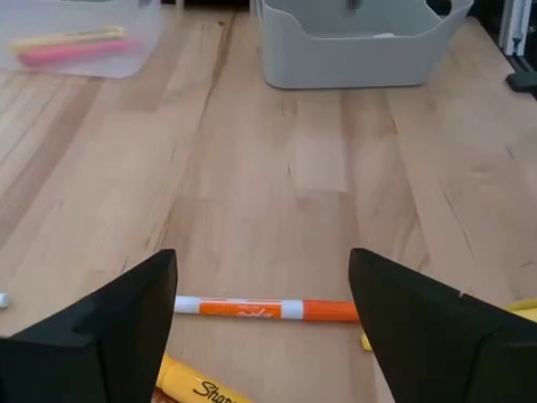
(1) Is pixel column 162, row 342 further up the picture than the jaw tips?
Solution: No.
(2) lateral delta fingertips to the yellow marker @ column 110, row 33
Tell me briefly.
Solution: Roughly 13.7 cm left.
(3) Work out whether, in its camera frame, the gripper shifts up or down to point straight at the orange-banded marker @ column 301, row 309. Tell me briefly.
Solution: Down, toward the orange-banded marker @ column 301, row 309.
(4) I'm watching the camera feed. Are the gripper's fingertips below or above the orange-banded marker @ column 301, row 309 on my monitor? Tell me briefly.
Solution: In the photo, the gripper's fingertips are above the orange-banded marker @ column 301, row 309.
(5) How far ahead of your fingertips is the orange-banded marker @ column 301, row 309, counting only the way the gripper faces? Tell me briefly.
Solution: Something like 8.3 cm.
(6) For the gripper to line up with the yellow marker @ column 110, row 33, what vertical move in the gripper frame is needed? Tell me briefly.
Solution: 9.4 cm up relative to the gripper axis.
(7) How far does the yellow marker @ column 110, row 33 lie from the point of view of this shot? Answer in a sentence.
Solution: The yellow marker @ column 110, row 33 sits about 36.6 cm away.
